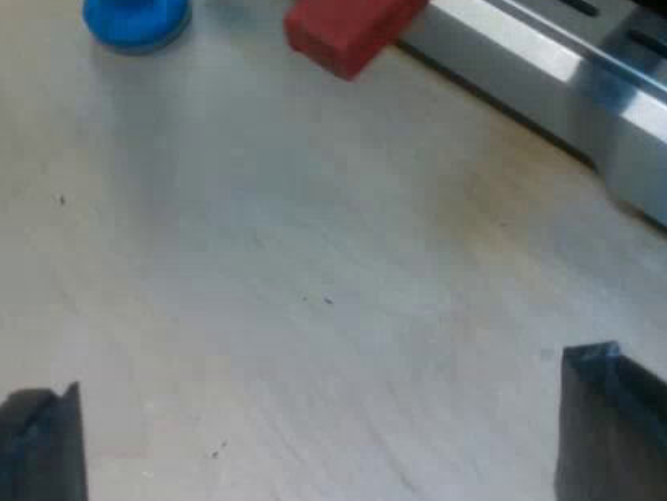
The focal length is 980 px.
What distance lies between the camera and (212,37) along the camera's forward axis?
45.8cm

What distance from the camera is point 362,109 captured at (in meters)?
0.429

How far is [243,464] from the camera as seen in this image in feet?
1.208

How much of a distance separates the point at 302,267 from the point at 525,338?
92 millimetres

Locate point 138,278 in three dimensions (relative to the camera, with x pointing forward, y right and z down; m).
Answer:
(0.408, -0.081, 0.012)

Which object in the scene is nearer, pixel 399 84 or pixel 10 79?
pixel 399 84

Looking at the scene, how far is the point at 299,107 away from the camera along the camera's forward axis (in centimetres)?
43.4

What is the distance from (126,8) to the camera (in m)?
0.445

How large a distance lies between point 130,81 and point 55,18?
0.194 ft

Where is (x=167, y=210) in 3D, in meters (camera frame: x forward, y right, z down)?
(0.421, -0.071, -0.017)

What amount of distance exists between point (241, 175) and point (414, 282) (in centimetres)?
9.0

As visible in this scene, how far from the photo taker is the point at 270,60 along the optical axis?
0.448 metres

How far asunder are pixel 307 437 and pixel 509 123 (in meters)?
0.156

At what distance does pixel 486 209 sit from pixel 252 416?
0.125m

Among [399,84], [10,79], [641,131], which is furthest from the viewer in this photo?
[10,79]

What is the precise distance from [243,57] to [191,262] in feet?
0.344

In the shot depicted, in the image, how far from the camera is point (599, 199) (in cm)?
39.6

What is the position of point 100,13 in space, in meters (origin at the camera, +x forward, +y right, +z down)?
(0.451, -0.108, -0.110)

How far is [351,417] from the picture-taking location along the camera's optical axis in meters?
0.370

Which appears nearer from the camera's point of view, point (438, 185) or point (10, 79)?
point (438, 185)

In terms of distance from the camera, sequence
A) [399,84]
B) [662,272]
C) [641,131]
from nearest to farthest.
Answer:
[641,131], [662,272], [399,84]

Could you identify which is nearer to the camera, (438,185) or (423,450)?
(423,450)

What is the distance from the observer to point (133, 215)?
1.383ft
